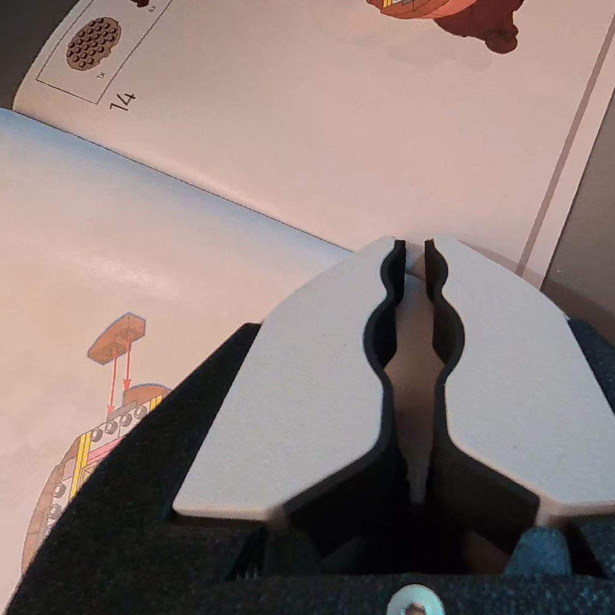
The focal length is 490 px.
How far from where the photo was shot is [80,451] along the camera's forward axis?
14.9 centimetres

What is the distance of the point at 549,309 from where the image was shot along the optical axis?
89 millimetres

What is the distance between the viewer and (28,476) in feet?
0.498

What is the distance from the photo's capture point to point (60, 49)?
0.596ft

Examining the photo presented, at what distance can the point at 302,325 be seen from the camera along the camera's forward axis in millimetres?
98

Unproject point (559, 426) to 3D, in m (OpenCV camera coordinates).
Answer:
(0.038, 0.018, 0.069)

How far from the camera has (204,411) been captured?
85 millimetres

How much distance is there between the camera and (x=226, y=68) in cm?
16.9

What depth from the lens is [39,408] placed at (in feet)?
0.505

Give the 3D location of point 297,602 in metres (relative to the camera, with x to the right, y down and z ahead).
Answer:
(0.000, 0.030, 0.055)

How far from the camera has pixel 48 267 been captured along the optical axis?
0.156 m

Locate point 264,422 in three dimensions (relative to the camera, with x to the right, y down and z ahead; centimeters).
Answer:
(-0.5, 1.7, 8.0)
